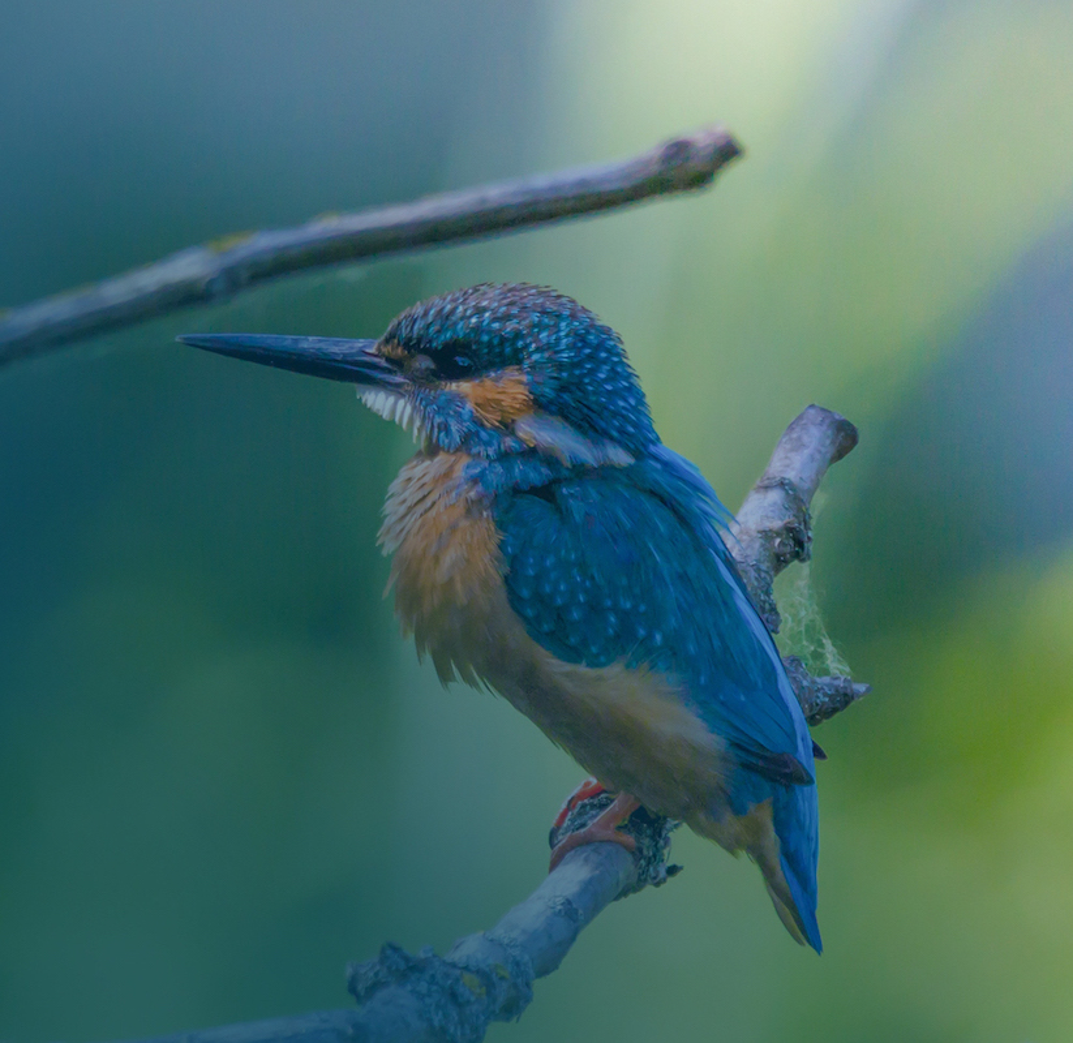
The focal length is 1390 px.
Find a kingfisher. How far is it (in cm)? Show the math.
Position in the image: (580, 571)
Edges: (398, 316), (820, 947)
Apparent size = √((820 - 398)² + (947 - 316)²) = 759 px
Real size ≈ 12.8 cm
Depth = focal length × real size / apparent size = 1390 × 12.8 / 759 = 23.4 cm
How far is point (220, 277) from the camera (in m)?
0.236
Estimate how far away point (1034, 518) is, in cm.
25.8
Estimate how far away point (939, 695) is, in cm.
25.7
